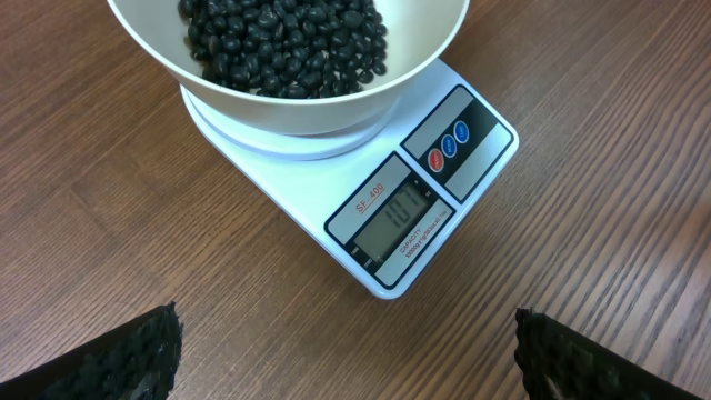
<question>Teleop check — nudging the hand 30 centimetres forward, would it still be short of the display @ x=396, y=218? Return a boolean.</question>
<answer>false</answer>
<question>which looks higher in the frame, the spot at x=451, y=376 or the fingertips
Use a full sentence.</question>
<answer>The fingertips are higher in the frame.</answer>
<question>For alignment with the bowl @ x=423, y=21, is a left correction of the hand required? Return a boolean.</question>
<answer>false</answer>
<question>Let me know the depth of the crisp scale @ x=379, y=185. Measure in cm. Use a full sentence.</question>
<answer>From the lens, the crisp scale is about 22.3 centimetres away.</answer>
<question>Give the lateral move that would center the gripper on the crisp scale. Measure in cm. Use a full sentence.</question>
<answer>The left/right displacement of the crisp scale relative to the tool tip is 1.4 centimetres right.</answer>
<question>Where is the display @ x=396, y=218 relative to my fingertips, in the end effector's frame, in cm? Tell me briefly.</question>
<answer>Shift 2.5 centimetres right, 3.5 centimetres down and 12.4 centimetres forward.</answer>
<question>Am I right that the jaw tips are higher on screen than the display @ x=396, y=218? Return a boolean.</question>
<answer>False.</answer>
